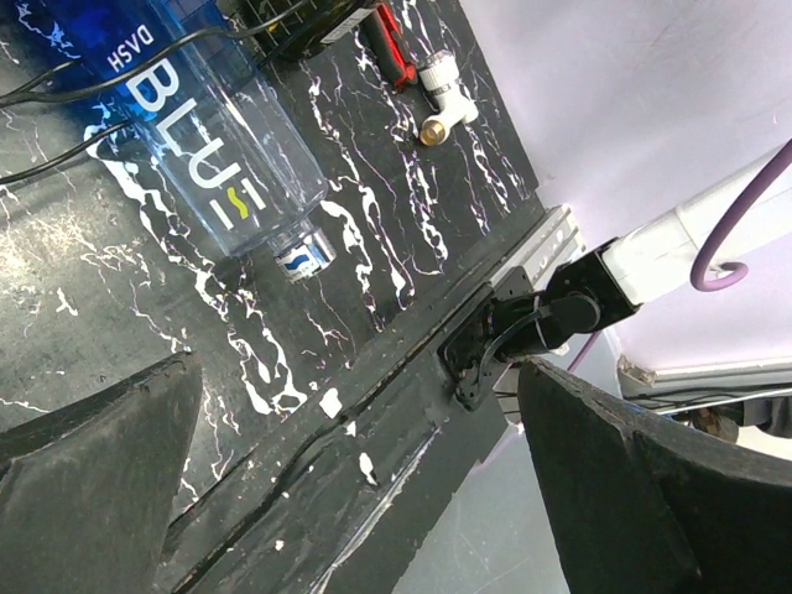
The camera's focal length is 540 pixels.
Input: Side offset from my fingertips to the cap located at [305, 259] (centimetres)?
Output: 3.4 left
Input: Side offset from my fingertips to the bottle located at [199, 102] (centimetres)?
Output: 8.3 left
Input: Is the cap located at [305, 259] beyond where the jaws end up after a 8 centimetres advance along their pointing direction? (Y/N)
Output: Y.
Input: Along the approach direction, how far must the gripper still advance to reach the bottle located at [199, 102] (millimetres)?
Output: 171
